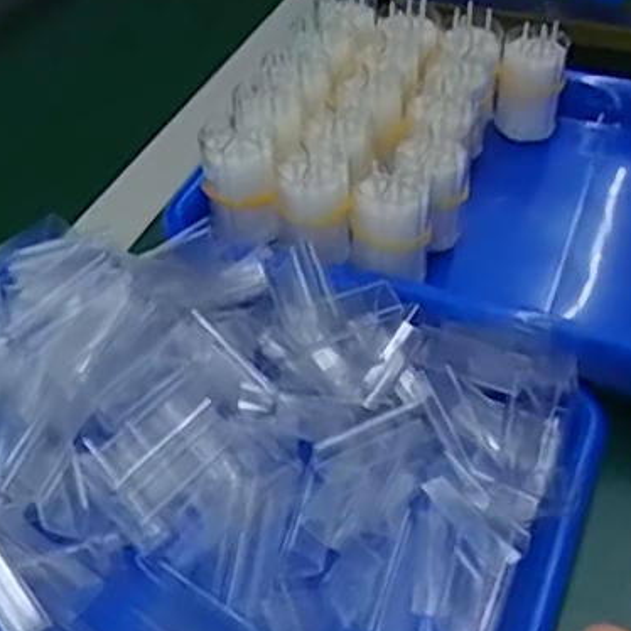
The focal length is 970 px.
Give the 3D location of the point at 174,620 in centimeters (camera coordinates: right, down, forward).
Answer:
(-5.6, 12.1, 39.0)

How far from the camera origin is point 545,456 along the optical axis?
1.466 ft

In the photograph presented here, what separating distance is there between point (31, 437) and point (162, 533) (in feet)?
0.254

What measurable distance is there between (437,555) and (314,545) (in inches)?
2.17

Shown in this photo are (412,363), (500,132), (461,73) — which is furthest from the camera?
(500,132)

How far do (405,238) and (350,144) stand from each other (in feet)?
0.222

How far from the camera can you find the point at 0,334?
0.480 m

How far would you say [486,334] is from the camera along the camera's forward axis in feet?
1.548

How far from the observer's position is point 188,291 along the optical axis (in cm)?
47.7

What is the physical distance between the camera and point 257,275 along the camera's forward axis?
48.1 centimetres

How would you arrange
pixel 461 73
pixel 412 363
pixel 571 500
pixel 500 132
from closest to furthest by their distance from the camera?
pixel 571 500 → pixel 412 363 → pixel 461 73 → pixel 500 132

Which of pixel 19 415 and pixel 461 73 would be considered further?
pixel 461 73

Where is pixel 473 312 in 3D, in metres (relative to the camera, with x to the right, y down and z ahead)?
(0.078, -0.001, 0.475)

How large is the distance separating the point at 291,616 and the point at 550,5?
1.784 feet

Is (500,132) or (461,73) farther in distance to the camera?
(500,132)

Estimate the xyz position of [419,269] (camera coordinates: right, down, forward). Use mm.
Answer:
(56, -25, 526)

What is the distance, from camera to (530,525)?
40.4 centimetres

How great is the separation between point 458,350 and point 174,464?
142mm

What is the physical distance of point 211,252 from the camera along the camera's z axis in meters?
0.487

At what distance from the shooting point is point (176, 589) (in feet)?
1.320

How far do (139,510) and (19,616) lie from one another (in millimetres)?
64

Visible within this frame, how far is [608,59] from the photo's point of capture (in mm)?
803
